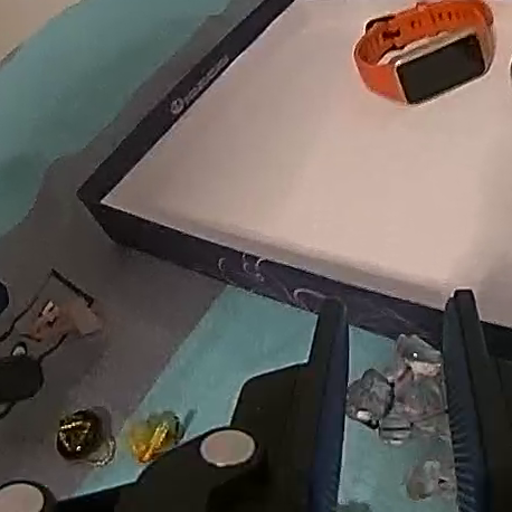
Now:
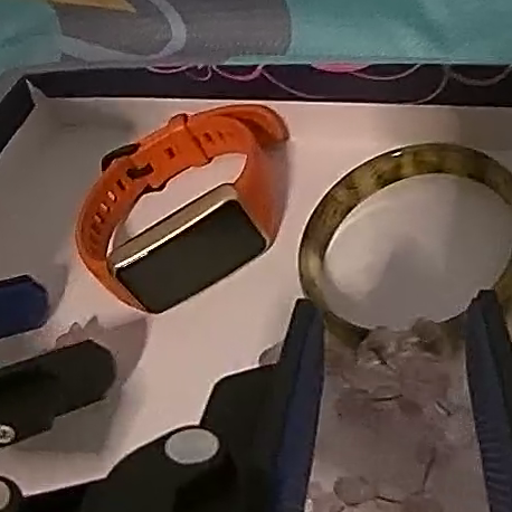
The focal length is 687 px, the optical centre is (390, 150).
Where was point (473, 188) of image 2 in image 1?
out of view
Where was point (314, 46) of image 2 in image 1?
out of view
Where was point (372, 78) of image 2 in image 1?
out of view
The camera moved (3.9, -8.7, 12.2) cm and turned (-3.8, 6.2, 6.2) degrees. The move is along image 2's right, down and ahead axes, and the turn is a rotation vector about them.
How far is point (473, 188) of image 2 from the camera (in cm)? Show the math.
In image 1: out of view, so can't triangulate
Estimated depth ≈ 18.4 cm
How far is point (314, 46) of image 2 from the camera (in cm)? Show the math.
In image 1: out of view, so can't triangulate
Estimated depth ≈ 28.2 cm
